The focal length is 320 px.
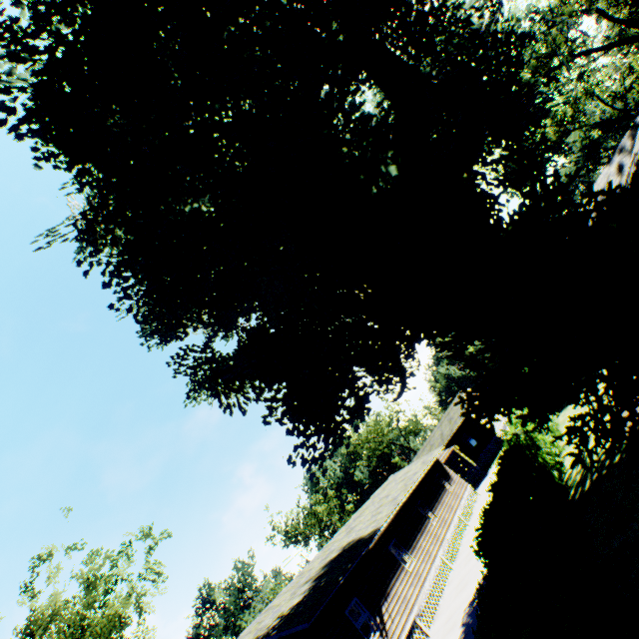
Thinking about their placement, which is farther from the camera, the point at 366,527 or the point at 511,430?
the point at 366,527

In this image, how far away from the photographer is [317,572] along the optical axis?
18141mm

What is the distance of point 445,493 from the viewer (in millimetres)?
25906

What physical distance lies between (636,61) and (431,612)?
201 ft

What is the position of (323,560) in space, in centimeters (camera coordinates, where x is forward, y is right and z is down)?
(1953, 27, 1474)

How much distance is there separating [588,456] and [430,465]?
22305 mm

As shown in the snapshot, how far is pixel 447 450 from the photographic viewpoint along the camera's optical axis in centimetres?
3219

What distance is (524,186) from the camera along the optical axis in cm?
1758

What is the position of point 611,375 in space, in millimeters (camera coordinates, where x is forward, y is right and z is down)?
(9562, 8741, 1688)

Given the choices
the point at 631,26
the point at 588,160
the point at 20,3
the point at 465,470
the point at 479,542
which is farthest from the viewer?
the point at 588,160

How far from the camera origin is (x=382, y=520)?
19344 millimetres

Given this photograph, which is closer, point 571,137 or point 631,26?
point 631,26

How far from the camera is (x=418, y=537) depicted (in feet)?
67.8

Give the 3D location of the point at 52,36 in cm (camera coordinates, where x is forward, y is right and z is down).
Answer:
(1019, -852, -903)

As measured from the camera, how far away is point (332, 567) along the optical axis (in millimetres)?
17094

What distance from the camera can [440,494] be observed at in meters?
25.5

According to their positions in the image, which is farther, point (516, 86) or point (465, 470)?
point (465, 470)

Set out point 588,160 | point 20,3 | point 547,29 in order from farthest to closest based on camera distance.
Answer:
point 588,160 → point 547,29 → point 20,3

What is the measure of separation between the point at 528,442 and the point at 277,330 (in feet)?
41.3

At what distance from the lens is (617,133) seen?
65.8m

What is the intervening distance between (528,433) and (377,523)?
1036 cm

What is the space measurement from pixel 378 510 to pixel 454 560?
527cm

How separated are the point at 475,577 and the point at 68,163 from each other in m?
26.8
